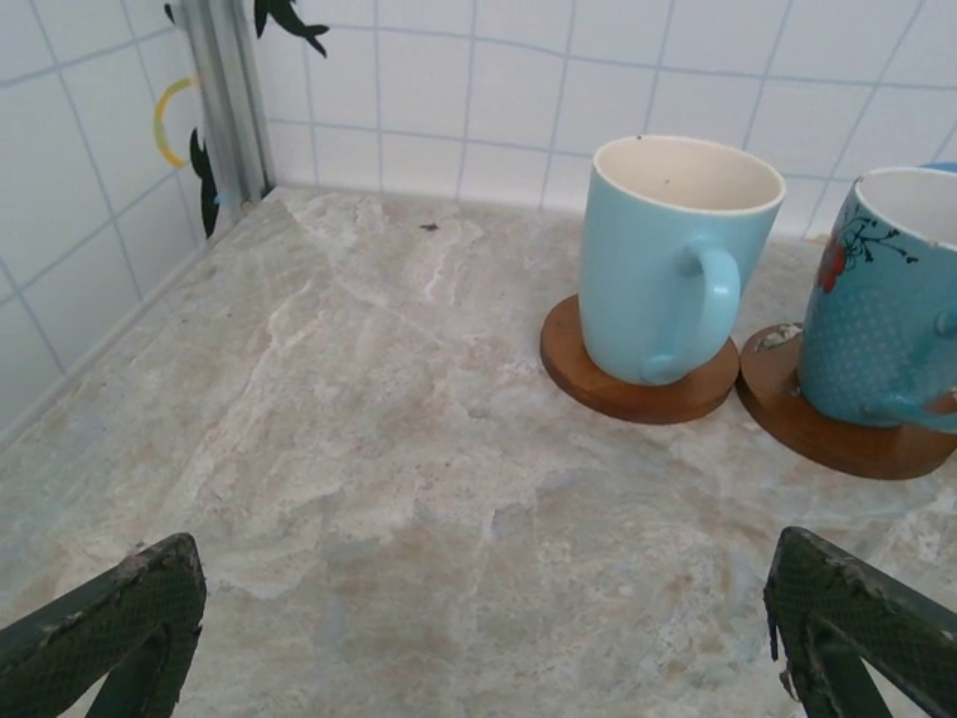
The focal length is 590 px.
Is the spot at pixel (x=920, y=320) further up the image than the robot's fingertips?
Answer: Yes.
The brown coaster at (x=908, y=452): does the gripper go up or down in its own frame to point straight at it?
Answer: In the gripper frame, pointing straight at the brown coaster at (x=908, y=452) requires the gripper to move down.
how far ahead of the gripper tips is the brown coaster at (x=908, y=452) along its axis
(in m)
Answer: Around 0.156 m forward.
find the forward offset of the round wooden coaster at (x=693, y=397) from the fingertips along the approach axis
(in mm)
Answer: Approx. 189 mm.
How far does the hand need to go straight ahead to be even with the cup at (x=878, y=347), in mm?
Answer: 154 mm forward.
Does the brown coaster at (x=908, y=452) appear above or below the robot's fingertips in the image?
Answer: In the image, the brown coaster at (x=908, y=452) is above the robot's fingertips.
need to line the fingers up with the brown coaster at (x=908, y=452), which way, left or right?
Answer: I'd say right.
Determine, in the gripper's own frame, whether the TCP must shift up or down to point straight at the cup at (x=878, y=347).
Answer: In gripper coordinates, pointing straight at the cup at (x=878, y=347) requires the gripper to move down.
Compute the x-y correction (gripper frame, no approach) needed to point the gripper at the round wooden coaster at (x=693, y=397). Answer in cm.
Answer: To line the gripper up with the round wooden coaster at (x=693, y=397) in its own frame, it should move 10.9 cm to the right and 8.1 cm down.
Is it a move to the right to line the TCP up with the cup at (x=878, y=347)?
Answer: yes
